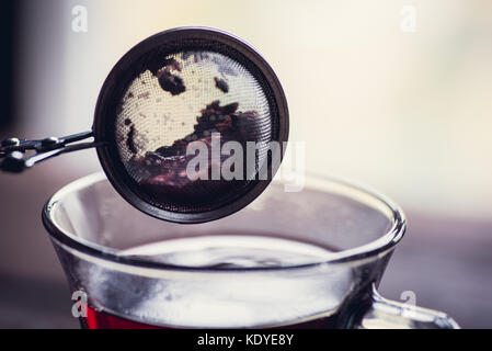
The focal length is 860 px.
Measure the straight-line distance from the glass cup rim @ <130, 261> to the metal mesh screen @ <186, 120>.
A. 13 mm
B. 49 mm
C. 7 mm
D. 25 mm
B.
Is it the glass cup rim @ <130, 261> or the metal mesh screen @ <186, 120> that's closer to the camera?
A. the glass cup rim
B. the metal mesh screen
A.
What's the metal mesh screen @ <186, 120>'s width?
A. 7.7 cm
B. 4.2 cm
B.
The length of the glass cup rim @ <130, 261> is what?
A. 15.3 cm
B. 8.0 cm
B.
